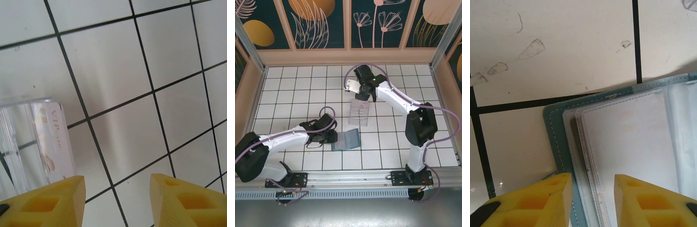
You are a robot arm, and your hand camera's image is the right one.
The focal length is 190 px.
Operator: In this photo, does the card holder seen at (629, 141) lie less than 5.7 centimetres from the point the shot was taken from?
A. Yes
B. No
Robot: B. No
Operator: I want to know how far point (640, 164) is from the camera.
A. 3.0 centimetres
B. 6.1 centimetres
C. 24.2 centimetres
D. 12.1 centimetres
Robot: D. 12.1 centimetres
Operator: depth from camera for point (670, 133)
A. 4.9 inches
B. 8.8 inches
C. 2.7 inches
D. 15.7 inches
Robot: A. 4.9 inches
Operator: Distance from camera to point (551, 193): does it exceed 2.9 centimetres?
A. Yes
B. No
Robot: A. Yes
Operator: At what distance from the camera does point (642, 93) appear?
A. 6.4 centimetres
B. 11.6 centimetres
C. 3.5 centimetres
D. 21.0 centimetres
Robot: B. 11.6 centimetres
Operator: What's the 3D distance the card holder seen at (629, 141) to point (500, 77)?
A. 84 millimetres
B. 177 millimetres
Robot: A. 84 millimetres
